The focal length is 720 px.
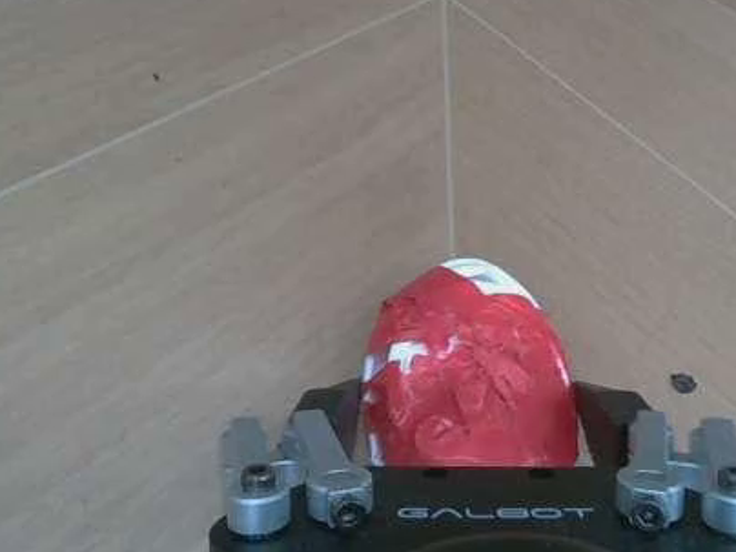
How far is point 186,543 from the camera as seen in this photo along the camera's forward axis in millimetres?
204

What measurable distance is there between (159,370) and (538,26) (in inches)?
9.67

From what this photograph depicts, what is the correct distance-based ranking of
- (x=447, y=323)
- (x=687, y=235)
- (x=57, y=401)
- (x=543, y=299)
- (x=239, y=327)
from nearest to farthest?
(x=447, y=323) → (x=57, y=401) → (x=239, y=327) → (x=543, y=299) → (x=687, y=235)

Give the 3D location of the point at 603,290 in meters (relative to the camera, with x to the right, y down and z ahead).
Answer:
(0.091, 0.006, 0.267)

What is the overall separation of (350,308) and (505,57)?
15.8 cm

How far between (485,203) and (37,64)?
0.18 meters

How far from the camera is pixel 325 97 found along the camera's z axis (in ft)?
0.98

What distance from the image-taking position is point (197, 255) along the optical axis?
250mm

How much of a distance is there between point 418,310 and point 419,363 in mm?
16

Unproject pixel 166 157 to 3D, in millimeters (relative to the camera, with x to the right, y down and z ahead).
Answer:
(-74, -44, 270)

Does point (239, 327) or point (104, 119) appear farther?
point (104, 119)

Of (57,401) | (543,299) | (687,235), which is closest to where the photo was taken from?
(57,401)

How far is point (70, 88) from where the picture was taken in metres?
0.28

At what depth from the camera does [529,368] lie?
0.612 ft

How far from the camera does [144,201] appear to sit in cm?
25.9

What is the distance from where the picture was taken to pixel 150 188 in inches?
10.34

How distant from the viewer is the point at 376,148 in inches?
11.30

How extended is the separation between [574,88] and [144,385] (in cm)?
22.9

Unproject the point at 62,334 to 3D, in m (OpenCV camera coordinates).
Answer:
(-0.093, 0.018, 0.230)

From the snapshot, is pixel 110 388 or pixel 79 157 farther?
pixel 79 157

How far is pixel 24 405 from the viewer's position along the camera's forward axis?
21.7 centimetres

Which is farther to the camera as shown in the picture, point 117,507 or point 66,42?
point 66,42

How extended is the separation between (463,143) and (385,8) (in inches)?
3.41
